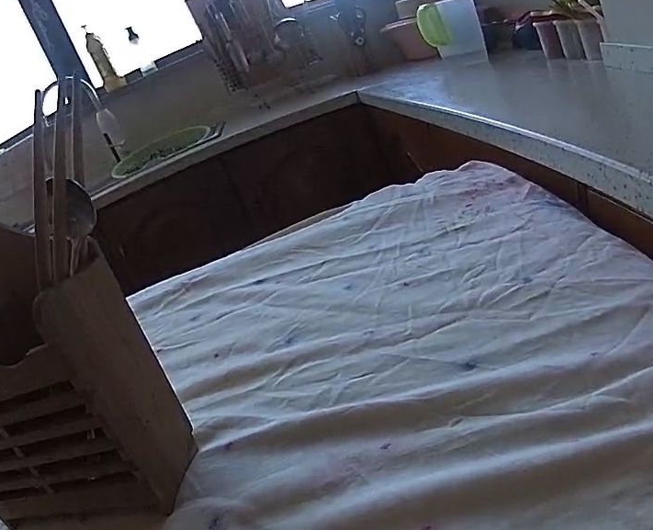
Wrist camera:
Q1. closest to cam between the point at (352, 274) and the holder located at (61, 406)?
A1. The holder located at (61, 406)

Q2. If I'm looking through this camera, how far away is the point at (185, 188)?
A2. 1362 mm

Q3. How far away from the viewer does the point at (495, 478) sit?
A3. 232 mm

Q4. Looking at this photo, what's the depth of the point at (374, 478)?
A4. 258 mm

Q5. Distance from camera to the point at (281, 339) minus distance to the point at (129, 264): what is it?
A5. -986 mm

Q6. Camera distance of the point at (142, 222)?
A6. 1374 mm

